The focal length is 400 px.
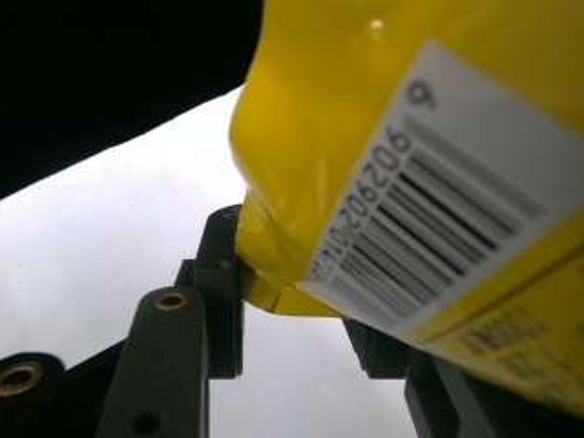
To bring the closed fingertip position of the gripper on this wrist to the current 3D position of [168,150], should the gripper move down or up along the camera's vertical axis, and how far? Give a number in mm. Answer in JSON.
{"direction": "up", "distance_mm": 72}

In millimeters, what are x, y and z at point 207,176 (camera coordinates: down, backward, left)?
(-37, -341, 74)

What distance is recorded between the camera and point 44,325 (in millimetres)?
250

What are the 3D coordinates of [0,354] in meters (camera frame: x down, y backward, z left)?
(0.087, -0.237, 0.186)

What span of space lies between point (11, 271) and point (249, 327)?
0.193m

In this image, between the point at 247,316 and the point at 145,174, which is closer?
the point at 247,316

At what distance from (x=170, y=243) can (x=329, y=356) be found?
14.2cm

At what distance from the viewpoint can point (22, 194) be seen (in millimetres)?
343

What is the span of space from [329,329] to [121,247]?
167 mm

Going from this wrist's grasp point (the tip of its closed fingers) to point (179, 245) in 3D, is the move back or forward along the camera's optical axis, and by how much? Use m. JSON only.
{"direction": "forward", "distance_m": 0.175}

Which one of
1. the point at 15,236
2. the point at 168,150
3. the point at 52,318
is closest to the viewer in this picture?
the point at 52,318

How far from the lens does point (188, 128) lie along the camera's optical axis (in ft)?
1.292

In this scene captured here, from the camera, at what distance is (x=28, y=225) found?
12.44 inches

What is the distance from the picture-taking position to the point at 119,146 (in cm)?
38.2

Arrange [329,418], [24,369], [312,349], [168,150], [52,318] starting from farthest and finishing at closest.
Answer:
1. [168,150]
2. [52,318]
3. [312,349]
4. [329,418]
5. [24,369]

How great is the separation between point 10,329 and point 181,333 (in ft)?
0.846

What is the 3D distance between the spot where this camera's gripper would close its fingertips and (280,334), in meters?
0.137

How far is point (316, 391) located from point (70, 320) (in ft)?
0.547

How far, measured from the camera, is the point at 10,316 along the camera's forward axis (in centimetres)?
25.6

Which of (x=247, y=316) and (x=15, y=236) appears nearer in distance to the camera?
(x=247, y=316)

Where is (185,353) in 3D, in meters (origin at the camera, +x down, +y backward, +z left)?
(0.021, -0.060, 0.017)

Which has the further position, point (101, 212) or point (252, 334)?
point (101, 212)

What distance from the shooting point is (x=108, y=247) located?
29.3 centimetres

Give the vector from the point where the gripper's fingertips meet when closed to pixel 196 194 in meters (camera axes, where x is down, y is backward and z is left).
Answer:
(-0.027, -0.214, 0.080)

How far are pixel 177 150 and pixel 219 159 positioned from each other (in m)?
0.047

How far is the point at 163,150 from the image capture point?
0.371m

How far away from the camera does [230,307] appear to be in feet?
0.263
